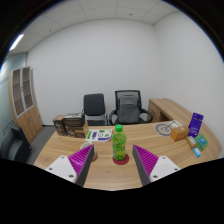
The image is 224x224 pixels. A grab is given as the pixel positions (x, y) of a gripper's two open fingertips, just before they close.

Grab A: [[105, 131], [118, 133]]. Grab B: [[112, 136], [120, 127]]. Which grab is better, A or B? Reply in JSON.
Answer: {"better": "B", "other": "finger_hits_object"}

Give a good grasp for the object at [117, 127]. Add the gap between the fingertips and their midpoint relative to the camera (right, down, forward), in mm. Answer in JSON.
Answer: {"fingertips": [[112, 131], [126, 132]], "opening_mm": 58, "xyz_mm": [29, 87, 364]}

